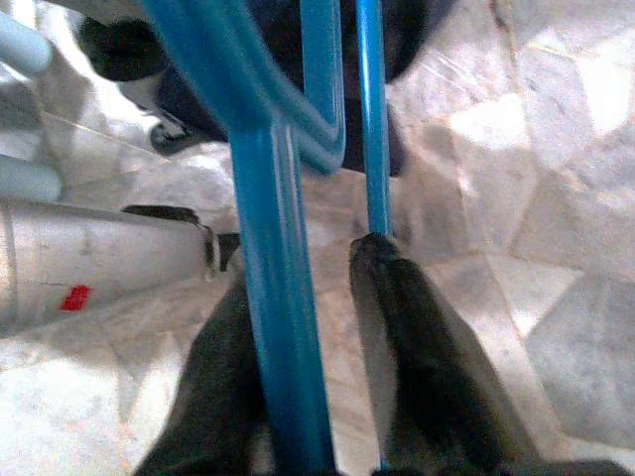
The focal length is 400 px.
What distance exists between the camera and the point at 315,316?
0.204ft

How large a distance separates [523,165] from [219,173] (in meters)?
0.56

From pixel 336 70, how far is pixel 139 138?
73.1cm

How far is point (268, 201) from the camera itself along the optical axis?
0.06m

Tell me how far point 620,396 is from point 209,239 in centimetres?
78.2

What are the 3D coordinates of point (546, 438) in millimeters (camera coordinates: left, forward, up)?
(-416, 729, -372)

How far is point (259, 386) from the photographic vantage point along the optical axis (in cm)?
6.0

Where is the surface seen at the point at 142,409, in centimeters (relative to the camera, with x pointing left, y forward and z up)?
(32.9, 75.3, -32.8)

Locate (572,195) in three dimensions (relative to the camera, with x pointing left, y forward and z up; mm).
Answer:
(-474, 742, 72)

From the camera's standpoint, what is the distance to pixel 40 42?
769mm

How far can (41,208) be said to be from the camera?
9.46 inches

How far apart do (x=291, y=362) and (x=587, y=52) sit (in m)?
0.94

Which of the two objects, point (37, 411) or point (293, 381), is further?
point (37, 411)

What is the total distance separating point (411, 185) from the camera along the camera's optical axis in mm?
742

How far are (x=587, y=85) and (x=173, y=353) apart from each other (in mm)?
925

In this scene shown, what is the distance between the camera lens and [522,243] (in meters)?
0.74

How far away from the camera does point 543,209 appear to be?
74.0 centimetres

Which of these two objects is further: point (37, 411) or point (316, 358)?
point (37, 411)

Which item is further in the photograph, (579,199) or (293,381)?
(579,199)

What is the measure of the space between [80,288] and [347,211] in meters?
0.54

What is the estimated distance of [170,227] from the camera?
0.36m
